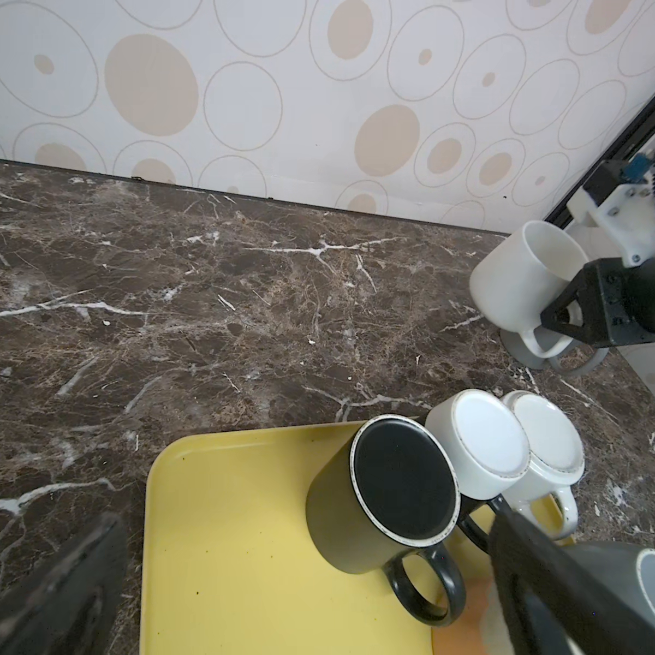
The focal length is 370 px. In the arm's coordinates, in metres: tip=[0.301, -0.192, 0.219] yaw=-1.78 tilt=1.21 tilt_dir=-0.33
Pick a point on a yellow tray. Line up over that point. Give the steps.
Yellow tray: at (243, 590)
Going straight down, the gripper lands at: (211, 626)
Error right in the image ≈ 0.018 m
Error up in the image ≈ 0.019 m
Image right, in the arm's axes = (cos(yaw), sin(yaw)) = (cos(-1.78), sin(-1.78)) = (-0.208, -0.978)
Image up, in the arm's axes = (-sin(yaw), cos(yaw)) = (0.978, -0.208)
Move = error right · image right + error up · image up = 0.018 · (-0.208, -0.978) + 0.019 · (0.978, -0.208) = (0.015, -0.022) m
Goal = tip + move = (0.301, -0.192) + (0.015, -0.022) = (0.316, -0.214) m
Length of the move = √(0.015² + (-0.022)²) = 0.027 m
Lined up already (within 0.02 m)? 0.027 ≥ 0.02, so no
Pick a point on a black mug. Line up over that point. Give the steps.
Black mug: at (385, 492)
Going straight down, the gripper lands at: (211, 626)
Error right in the image ≈ 0.087 m
Error up in the image ≈ 0.056 m
Image right, in the arm's axes = (cos(yaw), sin(yaw)) = (cos(-1.78), sin(-1.78)) = (-0.208, -0.978)
Image up, in the arm's axes = (-sin(yaw), cos(yaw)) = (0.978, -0.208)
Move = error right · image right + error up · image up = 0.087 · (-0.208, -0.978) + 0.056 · (0.978, -0.208) = (0.037, -0.097) m
Goal = tip + move = (0.301, -0.192) + (0.037, -0.097) = (0.338, -0.289) m
Length of the move = √(0.037² + (-0.097)²) = 0.104 m
Lined up already (within 0.02 m)? 0.104 ≥ 0.02, so no
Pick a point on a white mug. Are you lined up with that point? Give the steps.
White mug: at (523, 274)
Going straight down, the gripper lands at: (211, 626)
Error right in the image ≈ 0.255 m
Error up in the image ≈ 0.261 m
Image right, in the arm's axes = (cos(yaw), sin(yaw)) = (cos(-1.78), sin(-1.78)) = (-0.208, -0.978)
Image up, in the arm's axes = (-sin(yaw), cos(yaw)) = (0.978, -0.208)
Move = error right · image right + error up · image up = 0.255 · (-0.208, -0.978) + 0.261 · (0.978, -0.208) = (0.202, -0.304) m
Goal = tip + move = (0.301, -0.192) + (0.202, -0.304) = (0.503, -0.496) m
Length of the move = √(0.202² + (-0.304)²) = 0.365 m
Lined up (within 0.02 m)? 0.365 ≥ 0.02, so no
